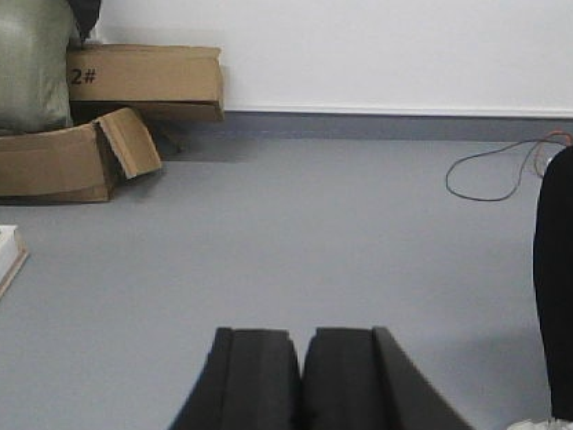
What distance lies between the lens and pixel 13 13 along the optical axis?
1.933 meters

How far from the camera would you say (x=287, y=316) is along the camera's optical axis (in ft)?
5.313

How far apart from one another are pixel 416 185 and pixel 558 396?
107.8 cm

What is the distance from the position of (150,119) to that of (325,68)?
64.9cm

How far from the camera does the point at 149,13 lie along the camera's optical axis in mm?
2367

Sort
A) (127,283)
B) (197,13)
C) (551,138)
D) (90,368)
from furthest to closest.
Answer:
(551,138), (197,13), (127,283), (90,368)

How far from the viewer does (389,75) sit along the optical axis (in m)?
2.448

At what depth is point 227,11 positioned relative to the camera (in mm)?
2354

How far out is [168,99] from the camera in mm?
2184

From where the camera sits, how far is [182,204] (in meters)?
2.110

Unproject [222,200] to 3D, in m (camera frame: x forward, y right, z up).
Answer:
(2.130, -0.201, 0.045)

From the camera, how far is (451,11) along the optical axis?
7.615 feet

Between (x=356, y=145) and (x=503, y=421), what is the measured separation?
137.2cm

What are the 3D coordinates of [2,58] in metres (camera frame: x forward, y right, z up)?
(1.898, -0.784, 0.432)

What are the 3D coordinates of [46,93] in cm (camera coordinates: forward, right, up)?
(194.8, -68.1, 34.7)

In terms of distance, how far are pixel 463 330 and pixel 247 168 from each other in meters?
1.026

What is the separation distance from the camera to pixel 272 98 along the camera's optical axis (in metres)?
2.513

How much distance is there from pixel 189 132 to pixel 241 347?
251.3cm

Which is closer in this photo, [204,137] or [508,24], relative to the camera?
[508,24]

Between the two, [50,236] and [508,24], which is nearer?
[50,236]

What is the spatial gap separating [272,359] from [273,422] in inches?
0.54

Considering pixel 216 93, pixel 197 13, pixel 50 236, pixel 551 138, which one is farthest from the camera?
pixel 551 138
